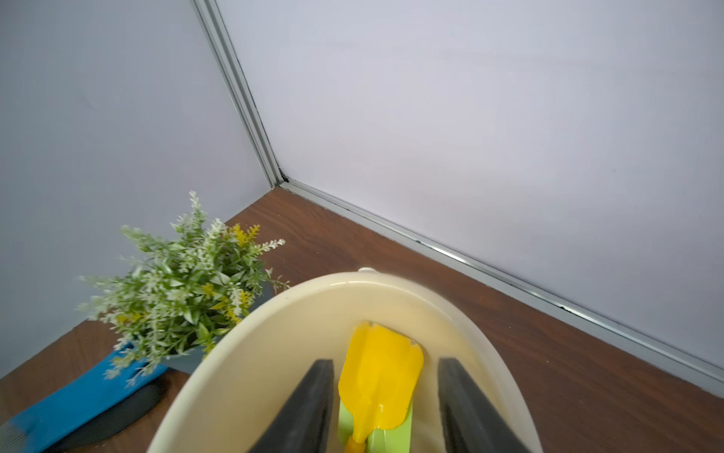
Query: Suppose the potted plant @ [187, 293] gets bumped rightward in the photo. Does that move it toward the centre? Answer in JSON.
Result: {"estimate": "yes"}
Query: Splitting the photo down the middle, which half would be wrong to throw away if the potted plant @ [187, 293] is needed, right or left? Answer in JSON.
Result: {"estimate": "left"}
Query: With scissors working down from the picture's top, which of the potted plant @ [187, 293] or the yellow trowel @ [383, 364] do they reach first? Answer in JSON.
Result: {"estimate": "the potted plant"}
